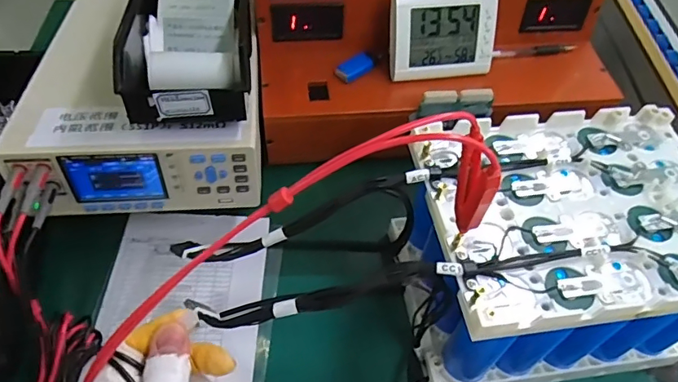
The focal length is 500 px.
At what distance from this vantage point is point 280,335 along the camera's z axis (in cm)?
45.1

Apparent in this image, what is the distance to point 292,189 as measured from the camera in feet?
0.878

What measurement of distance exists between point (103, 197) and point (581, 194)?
41.0cm

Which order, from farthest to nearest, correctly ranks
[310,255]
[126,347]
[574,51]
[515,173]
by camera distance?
[574,51] → [310,255] → [515,173] → [126,347]

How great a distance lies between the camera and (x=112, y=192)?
17.81 inches

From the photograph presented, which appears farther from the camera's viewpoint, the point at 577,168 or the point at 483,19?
the point at 483,19

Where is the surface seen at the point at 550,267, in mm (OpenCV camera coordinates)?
(147, 53, 344)

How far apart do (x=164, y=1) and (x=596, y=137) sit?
0.412 meters

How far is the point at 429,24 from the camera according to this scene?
0.518 m

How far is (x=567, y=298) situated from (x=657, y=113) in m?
0.208

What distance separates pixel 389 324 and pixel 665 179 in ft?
0.848

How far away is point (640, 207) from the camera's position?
38.1 cm

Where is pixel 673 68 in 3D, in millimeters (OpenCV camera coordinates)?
(474, -173, 703)

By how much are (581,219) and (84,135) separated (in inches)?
16.10

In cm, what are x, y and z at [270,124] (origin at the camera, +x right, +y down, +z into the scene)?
(-7.1, -7.0, 52.1)

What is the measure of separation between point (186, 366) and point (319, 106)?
0.311 meters

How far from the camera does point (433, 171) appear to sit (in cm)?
39.0

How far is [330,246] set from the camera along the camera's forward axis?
52.7 cm

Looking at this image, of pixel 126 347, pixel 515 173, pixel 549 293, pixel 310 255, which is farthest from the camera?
pixel 310 255

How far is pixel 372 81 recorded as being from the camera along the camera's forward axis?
1.813ft

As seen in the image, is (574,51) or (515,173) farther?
(574,51)

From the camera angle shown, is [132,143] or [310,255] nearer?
[132,143]

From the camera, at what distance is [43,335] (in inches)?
16.17
